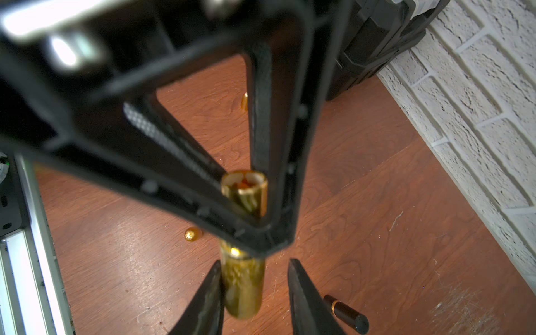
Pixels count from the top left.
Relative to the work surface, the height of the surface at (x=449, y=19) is 13.0 cm.
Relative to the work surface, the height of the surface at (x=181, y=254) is 0.0 cm.
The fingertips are 22.7 cm off the work surface.
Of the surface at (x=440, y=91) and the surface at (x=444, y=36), the surface at (x=444, y=36) is higher.
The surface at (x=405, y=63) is 3.6 cm above the work surface.
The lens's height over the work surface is 33.1 cm.
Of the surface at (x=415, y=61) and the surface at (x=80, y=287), the surface at (x=415, y=61) is higher.
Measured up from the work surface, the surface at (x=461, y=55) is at 11.4 cm.
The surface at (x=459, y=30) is 13.2 cm above the work surface.
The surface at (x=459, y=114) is 5.8 cm above the work surface.
